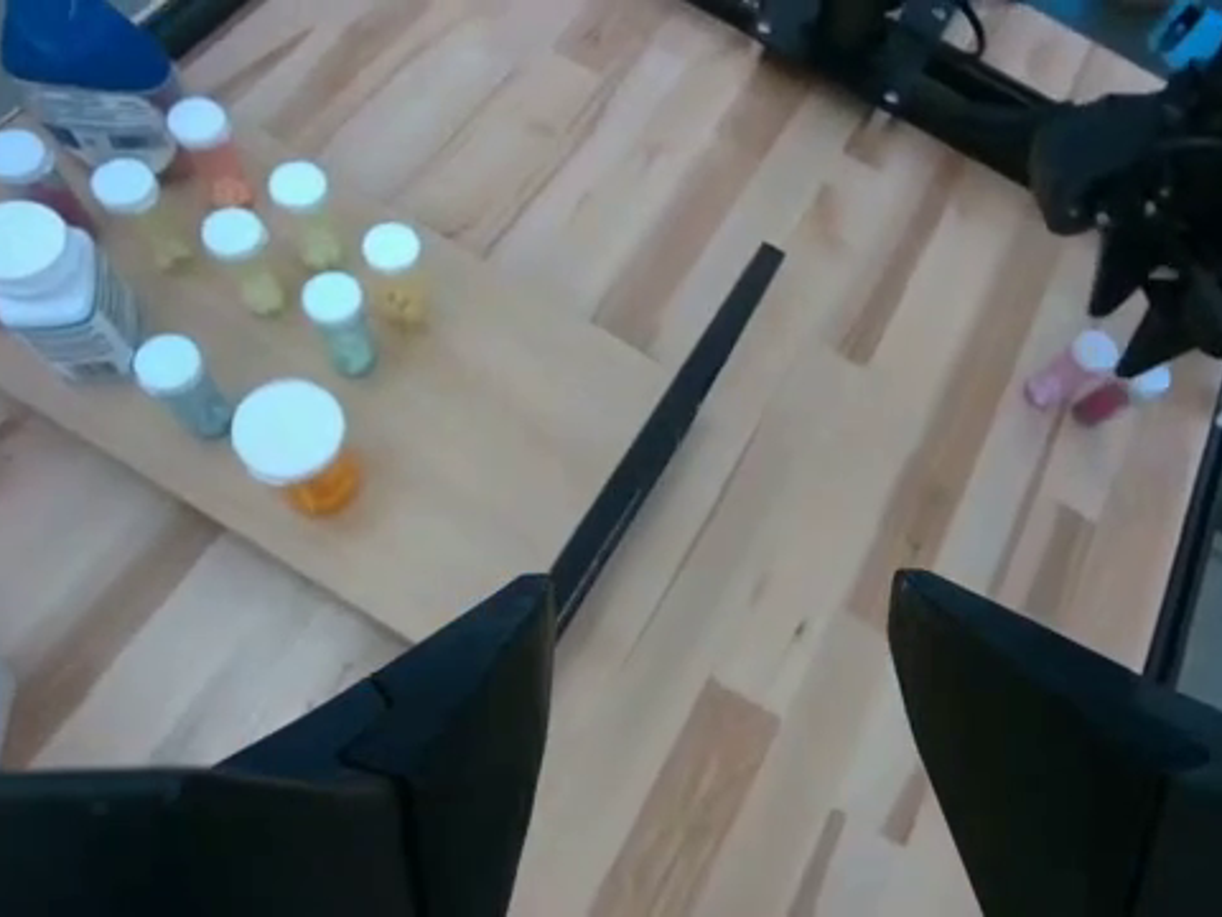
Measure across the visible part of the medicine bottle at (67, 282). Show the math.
Physical size ~ 4.8 cm
Endpoints: (8, 327), (102, 256)
Size in pixels = sqrt((102 - 8)**2 + (327 - 256)**2) = 118 px
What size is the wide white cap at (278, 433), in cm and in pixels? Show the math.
Physical size ~ 4.5 cm
Endpoints: (232, 433), (342, 433)
Size in pixels = 342 - 232 = 110 px
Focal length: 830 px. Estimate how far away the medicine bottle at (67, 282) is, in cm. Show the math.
Distance = focal length * physical size / size in pixels = 830 * 4.8 / 118 = 33.8 cm
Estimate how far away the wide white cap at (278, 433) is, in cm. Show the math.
Distance = focal length * physical size / size in pixels = 830 * 4.5 / 110 = 34.0 cm
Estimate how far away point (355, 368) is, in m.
0.422
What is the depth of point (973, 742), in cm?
8.4
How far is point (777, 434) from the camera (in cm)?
51.1
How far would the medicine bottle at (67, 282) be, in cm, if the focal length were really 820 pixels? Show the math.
Distance = focal length * physical size / size in pixels = 820 * 4.8 / 118 = 33.4 cm
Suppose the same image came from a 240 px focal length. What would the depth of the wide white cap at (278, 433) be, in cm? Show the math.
Distance = focal length * physical size / size in pixels = 240 * 4.5 / 110 = 9.8 cm
